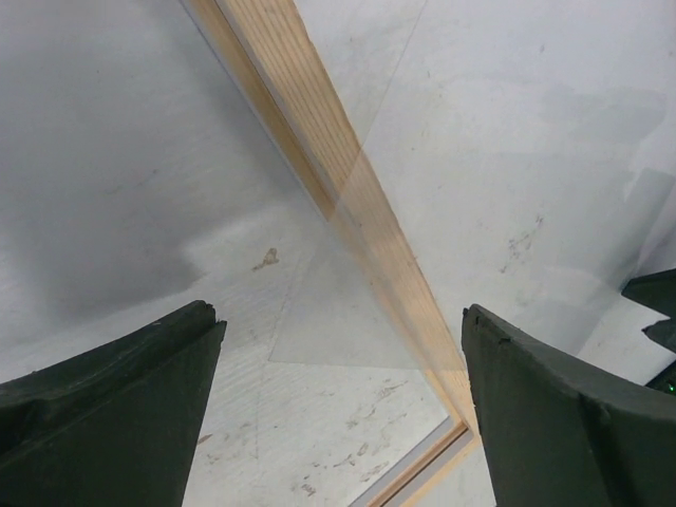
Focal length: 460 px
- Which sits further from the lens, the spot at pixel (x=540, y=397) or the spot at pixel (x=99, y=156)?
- The spot at pixel (x=99, y=156).
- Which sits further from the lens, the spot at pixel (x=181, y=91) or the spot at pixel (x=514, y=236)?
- The spot at pixel (x=514, y=236).
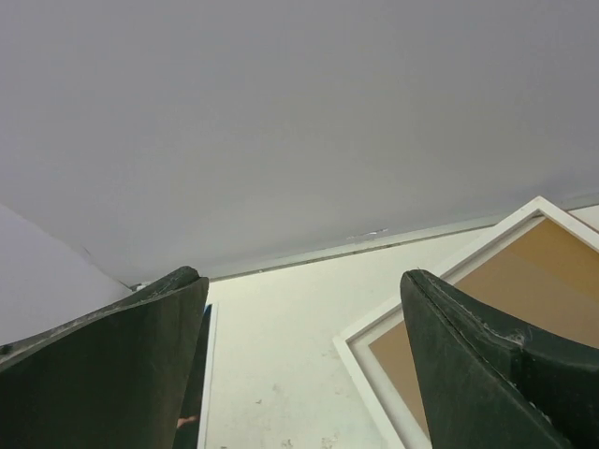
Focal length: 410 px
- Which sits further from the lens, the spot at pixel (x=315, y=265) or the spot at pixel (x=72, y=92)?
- The spot at pixel (x=315, y=265).
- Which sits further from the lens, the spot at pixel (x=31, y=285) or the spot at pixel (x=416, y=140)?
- The spot at pixel (x=31, y=285).
